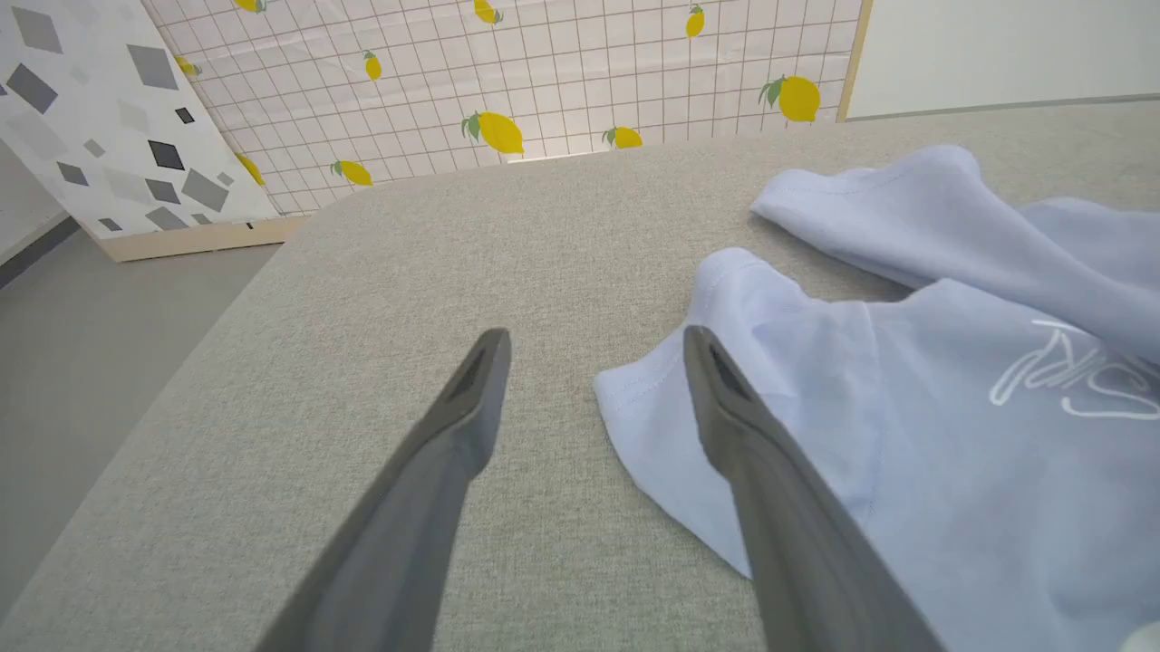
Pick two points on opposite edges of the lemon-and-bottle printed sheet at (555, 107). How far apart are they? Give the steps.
Actual size ~ 124.8 cm
Edge pixels: (207, 107), (836, 107)
Size in the image = 836 - 207 = 629 px
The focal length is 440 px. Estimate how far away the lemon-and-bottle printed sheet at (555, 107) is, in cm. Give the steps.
Distance from the camera = focal length * actual size / size in the image = 440 * 124.8 / 629 = 87.3 cm
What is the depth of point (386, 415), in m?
0.219
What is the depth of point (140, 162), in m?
0.933
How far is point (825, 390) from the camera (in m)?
0.179
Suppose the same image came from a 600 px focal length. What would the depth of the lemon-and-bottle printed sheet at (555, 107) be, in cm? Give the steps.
Distance from the camera = focal length * actual size / size in the image = 600 * 124.8 / 629 = 119.0 cm
